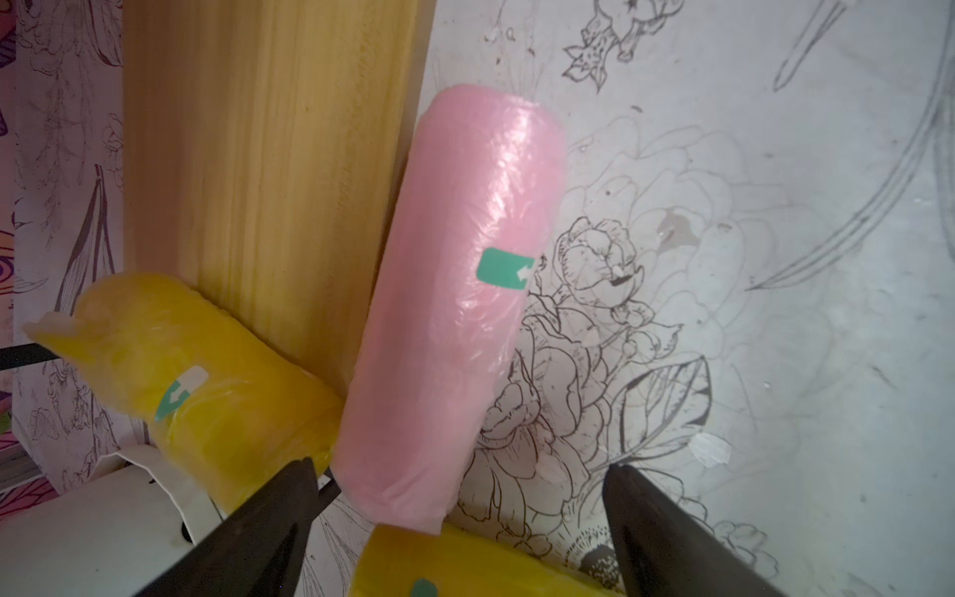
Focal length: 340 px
Question: Using the camera on my hand, how far up or down is the pink roll located at (x=482, y=187) from where I point? Use centimetres. Format: JSON Use signs: + is down.
Answer: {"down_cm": -7.0}

Question: Is the small teal label located at (x=505, y=270) within a radius of 8 cm around the gripper fingertips? Format: JSON
Answer: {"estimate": true}

Question: left/right distance from the fingertips to the yellow roll located at (x=240, y=413)
Use centimetres. Format: JSON Positive means right.
Answer: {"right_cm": -8.7}

Question: Estimate the left/right move needed to align the gripper with the pink roll located at (x=482, y=187). Use centimetres. Format: JSON Count right as positive.
Answer: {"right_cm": 0.6}

